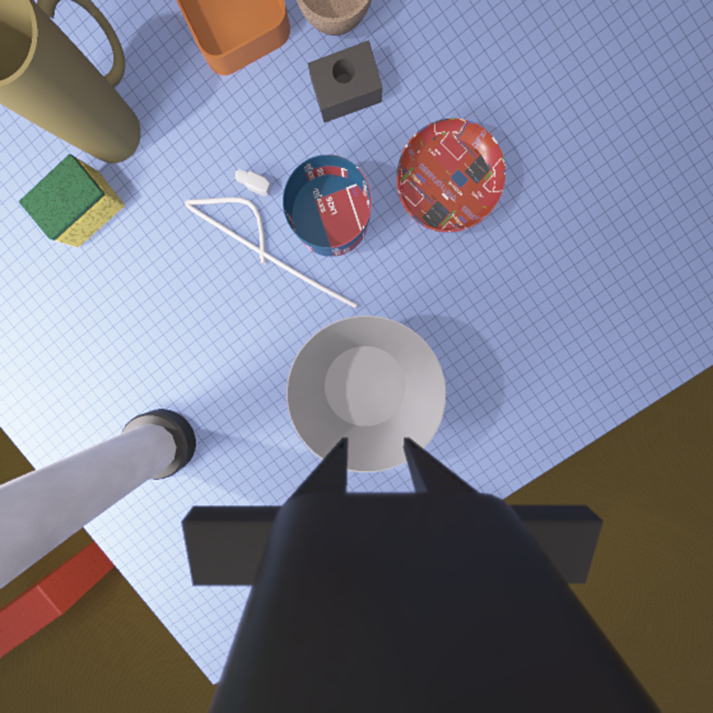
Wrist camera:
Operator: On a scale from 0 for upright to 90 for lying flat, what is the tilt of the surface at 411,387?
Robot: 35°
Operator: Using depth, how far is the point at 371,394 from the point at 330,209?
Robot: 232 mm
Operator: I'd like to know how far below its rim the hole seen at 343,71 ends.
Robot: 17 mm
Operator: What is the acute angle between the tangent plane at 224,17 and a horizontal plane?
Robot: 0°
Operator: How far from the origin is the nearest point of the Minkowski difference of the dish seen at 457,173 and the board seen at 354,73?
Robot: 62 mm
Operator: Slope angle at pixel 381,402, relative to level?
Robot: 0°
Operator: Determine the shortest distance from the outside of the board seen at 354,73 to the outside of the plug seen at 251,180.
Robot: 97 mm
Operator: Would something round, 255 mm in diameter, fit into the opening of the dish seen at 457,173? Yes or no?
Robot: No
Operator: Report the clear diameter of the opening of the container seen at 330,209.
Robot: 96 mm
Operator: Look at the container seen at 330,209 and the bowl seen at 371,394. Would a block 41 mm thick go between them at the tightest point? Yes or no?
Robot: Yes
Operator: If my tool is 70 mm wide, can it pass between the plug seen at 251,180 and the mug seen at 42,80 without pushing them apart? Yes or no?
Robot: Yes
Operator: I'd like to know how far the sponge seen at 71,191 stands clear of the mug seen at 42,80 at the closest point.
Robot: 9 mm
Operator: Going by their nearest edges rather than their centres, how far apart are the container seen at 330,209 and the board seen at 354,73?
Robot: 62 mm
